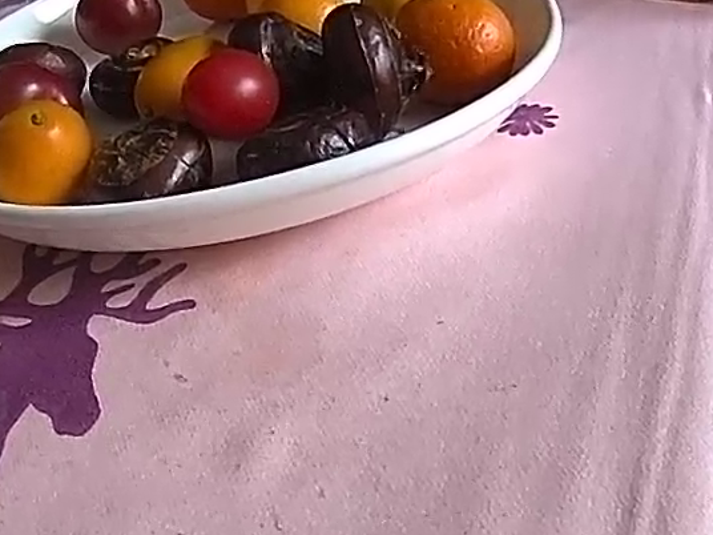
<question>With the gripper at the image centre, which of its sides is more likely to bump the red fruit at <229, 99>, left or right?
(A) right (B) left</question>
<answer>B</answer>
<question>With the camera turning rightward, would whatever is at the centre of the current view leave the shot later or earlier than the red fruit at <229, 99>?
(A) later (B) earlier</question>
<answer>A</answer>
